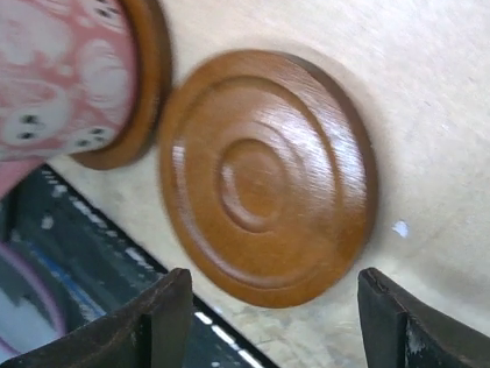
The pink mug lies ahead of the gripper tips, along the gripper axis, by 6.6 centimeters.
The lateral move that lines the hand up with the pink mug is 9.4 centimeters to the left.
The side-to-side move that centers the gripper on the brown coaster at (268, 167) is 0.3 centimeters to the left.
